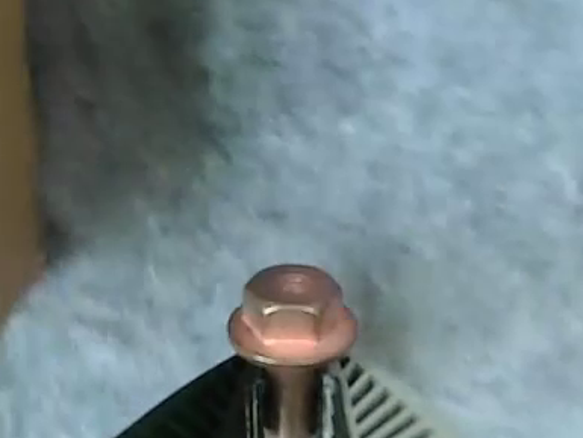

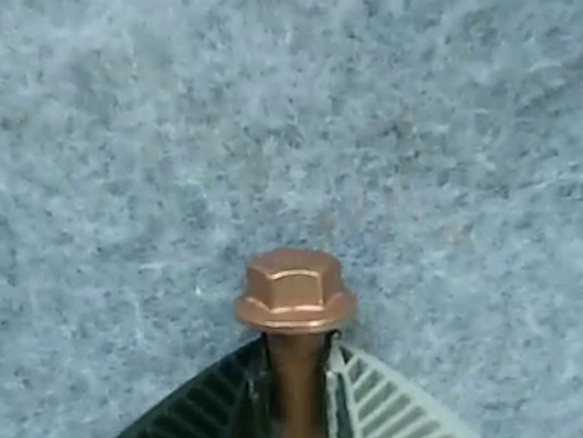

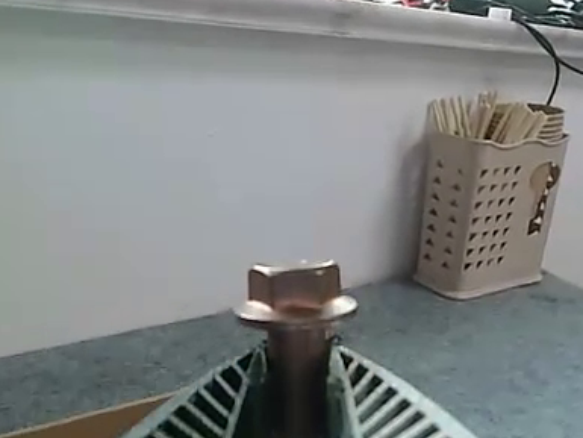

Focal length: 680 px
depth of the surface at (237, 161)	542mm
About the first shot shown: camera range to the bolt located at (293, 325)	108mm
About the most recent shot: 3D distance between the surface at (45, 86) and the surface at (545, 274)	533mm
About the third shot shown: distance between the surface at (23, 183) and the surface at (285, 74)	212mm
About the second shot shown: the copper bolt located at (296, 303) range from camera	109mm
